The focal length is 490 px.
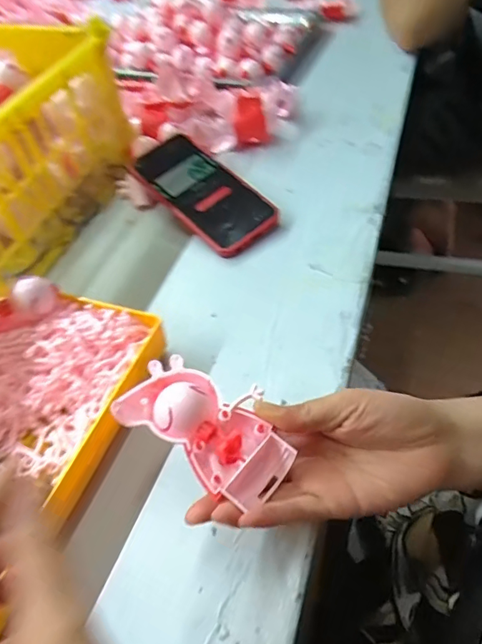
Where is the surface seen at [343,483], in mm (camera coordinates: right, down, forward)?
(60, 95, 288)

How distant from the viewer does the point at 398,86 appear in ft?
2.14

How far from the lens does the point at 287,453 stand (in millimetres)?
282

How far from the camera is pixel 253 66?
658mm

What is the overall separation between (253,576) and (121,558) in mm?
79

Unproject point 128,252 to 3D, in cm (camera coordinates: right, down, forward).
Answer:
(-12.1, -7.4, 52.5)

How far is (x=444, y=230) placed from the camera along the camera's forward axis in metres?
1.26

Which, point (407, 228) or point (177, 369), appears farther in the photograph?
point (407, 228)

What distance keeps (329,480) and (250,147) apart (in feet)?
1.40

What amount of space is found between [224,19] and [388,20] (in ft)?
0.82

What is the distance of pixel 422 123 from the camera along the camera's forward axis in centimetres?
94.4

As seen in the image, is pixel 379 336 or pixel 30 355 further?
pixel 379 336

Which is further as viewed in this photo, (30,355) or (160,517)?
(30,355)

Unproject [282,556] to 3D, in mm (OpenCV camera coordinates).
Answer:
(25, 143, 297)

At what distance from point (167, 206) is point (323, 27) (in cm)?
49.1

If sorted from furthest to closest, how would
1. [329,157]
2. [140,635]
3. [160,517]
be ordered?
[329,157] > [160,517] > [140,635]

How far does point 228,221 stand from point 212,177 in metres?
0.06

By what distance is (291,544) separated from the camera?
11.93 inches

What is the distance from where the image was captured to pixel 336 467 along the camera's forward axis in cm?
29.5

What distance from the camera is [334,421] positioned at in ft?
0.95

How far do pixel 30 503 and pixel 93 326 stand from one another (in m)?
0.19

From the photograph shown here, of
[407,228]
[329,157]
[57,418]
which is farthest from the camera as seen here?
[407,228]

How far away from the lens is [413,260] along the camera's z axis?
1203mm
